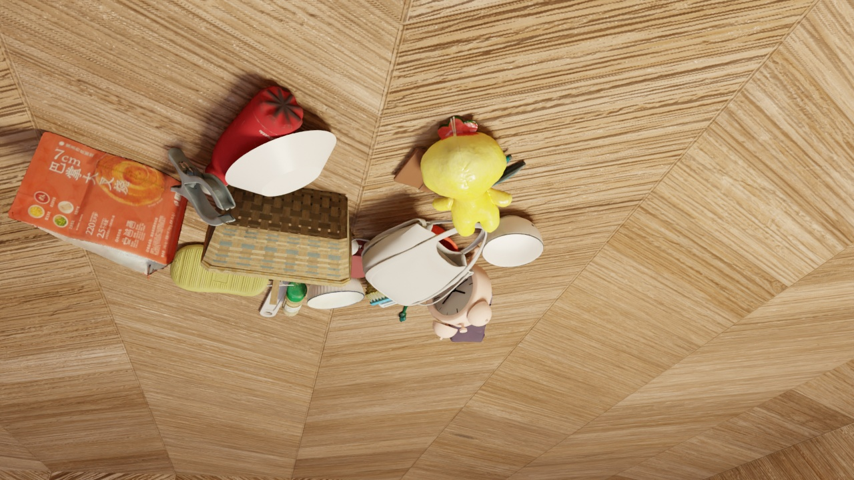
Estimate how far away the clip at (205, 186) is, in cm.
92.9
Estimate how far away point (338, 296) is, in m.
1.23
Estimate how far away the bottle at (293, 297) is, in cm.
130.1
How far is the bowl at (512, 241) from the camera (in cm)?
113.9
